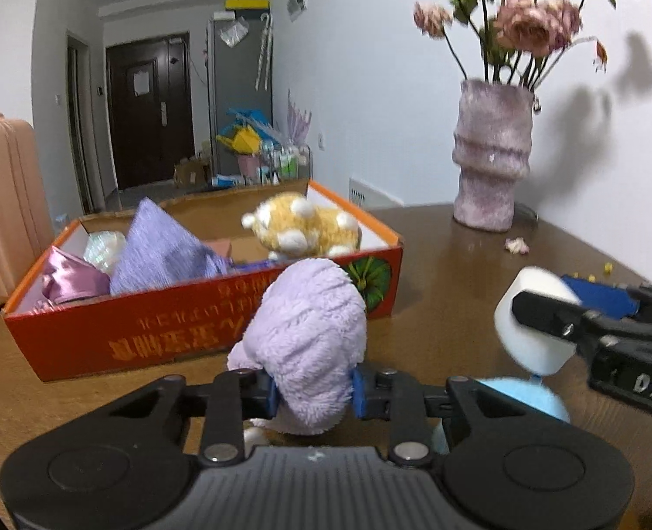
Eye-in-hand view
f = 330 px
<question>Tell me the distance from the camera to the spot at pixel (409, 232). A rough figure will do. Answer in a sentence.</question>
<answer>From the look of it, the spot at pixel (409, 232) is 0.46 m from the camera.</answer>
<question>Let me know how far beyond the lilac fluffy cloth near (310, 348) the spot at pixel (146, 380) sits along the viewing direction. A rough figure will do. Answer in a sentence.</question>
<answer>The spot at pixel (146, 380) is more remote from the camera than the lilac fluffy cloth near (310, 348) by 0.09 m.</answer>
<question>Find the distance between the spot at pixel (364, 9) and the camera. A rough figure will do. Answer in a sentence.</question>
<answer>The spot at pixel (364, 9) has a depth from the camera of 1.02 m.</answer>
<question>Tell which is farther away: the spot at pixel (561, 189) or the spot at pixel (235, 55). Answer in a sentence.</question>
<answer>Of the spot at pixel (561, 189) and the spot at pixel (235, 55), the one with the larger depth is the spot at pixel (235, 55).</answer>
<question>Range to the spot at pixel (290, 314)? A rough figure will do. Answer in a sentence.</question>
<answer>The distance from the camera to the spot at pixel (290, 314) is 0.11 m.</answer>
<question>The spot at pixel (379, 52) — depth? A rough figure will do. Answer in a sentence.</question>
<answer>The depth of the spot at pixel (379, 52) is 1.02 m.</answer>
